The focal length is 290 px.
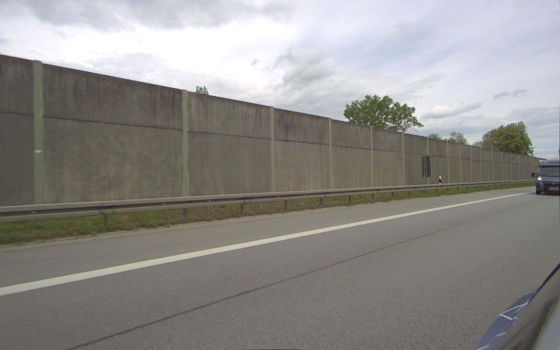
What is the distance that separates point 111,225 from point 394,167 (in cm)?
1725

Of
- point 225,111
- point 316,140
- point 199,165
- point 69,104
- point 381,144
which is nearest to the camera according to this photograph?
point 69,104

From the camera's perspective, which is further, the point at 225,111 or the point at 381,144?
the point at 381,144

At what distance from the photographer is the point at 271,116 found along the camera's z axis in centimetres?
1276

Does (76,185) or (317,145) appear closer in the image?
(76,185)

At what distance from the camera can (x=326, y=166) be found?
15.1 m

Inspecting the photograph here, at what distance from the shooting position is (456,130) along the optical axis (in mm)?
71944

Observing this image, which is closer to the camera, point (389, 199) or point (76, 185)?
point (76, 185)

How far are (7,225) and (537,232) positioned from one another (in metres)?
12.7

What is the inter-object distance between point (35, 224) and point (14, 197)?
112 cm

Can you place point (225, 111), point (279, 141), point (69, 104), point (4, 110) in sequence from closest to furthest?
point (4, 110) → point (69, 104) → point (225, 111) → point (279, 141)

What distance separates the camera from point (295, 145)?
13.7 m

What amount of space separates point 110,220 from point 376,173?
589 inches

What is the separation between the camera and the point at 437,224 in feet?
26.9

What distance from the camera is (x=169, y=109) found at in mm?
9874

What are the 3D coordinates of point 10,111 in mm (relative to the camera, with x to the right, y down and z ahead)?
(-6693, -1461, 7305)

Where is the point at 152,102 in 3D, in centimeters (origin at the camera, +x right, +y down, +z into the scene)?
(-408, -220, 955)

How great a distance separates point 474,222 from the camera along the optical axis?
855 centimetres

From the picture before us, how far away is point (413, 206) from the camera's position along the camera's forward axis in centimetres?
1243

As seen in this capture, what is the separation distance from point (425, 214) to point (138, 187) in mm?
9709

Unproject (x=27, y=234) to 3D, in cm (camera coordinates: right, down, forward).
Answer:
(-528, 129, 615)

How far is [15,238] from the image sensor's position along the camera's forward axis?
19.3 ft

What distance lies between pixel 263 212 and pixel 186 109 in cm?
444
